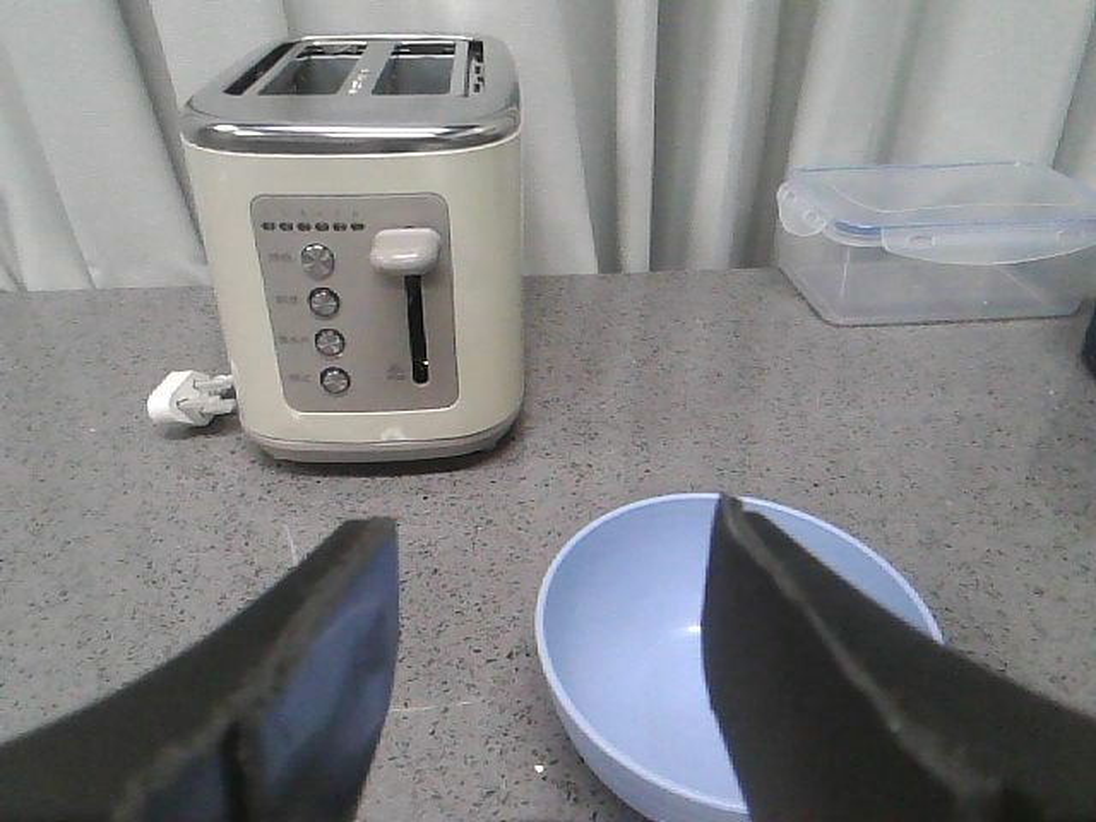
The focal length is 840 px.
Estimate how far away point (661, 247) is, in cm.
68.8
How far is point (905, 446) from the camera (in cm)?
46.6
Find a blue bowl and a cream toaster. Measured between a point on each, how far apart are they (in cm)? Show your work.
Blue bowl: pixel (622, 591), depth ≈ 33.3 cm
Cream toaster: pixel (355, 161), depth ≈ 34.8 cm
Difference across the image ≈ 20.5 cm
Depth difference = 34.8 - 33.3 = 1.5 cm
Distance = √(difference across the image² + depth difference²) = √(20.5² + 1.5²) = 20.6 cm
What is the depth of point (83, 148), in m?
0.580
